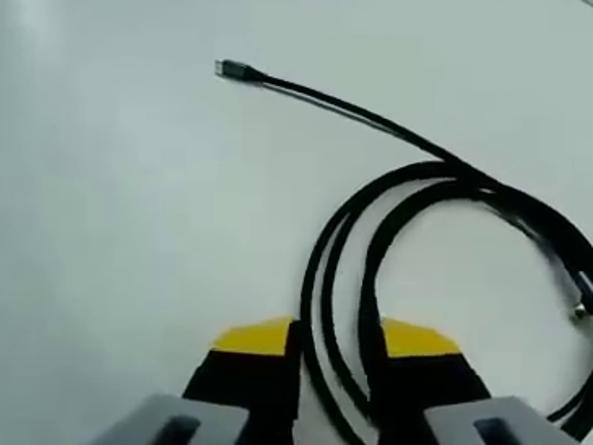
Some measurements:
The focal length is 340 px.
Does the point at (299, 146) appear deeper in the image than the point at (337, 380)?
Yes
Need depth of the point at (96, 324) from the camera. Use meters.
Maybe 0.129 metres.
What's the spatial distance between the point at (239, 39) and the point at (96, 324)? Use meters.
About 0.218 metres apart.
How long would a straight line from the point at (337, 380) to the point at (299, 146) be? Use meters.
~0.119 metres
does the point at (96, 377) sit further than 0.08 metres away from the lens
Yes
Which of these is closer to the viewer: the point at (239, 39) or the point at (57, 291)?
Going with the point at (57, 291).
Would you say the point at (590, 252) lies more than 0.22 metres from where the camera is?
No
